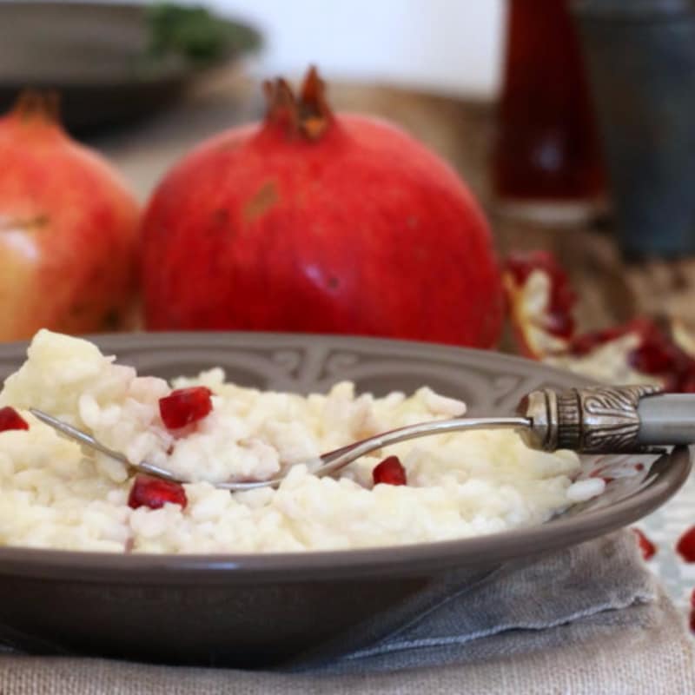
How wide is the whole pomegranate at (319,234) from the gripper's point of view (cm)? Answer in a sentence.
Edge to edge, the whole pomegranate at (319,234) spans 8.8 centimetres.

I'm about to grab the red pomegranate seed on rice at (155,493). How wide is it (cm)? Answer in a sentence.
The span of the red pomegranate seed on rice at (155,493) from edge to edge is 0.6 centimetres.

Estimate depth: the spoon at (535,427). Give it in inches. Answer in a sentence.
The spoon at (535,427) has a depth from the camera of 17.1 inches.

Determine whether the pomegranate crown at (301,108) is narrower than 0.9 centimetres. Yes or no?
No.

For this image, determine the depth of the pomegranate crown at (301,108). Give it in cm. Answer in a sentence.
The pomegranate crown at (301,108) lies at roughly 56.4 centimetres from the camera.

